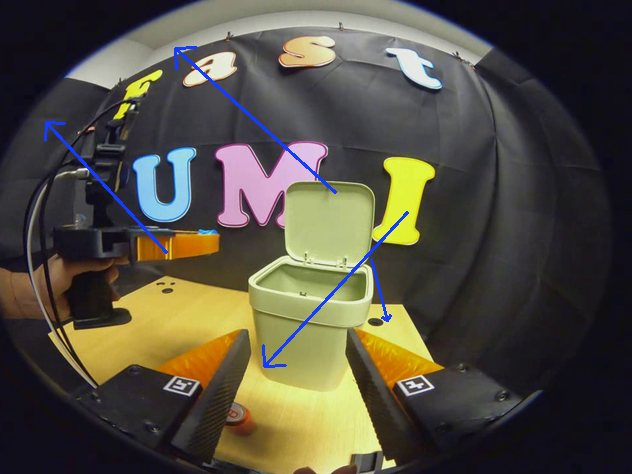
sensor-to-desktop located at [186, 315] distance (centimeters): 56.3
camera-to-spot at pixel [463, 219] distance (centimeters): 58.5
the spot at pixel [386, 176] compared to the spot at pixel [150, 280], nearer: spot at pixel [386, 176]
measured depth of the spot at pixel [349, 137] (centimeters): 54.3
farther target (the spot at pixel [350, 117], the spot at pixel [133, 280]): spot at pixel [133, 280]
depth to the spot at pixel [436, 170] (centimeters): 54.2
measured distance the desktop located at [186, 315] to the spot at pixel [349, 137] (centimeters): 81.6
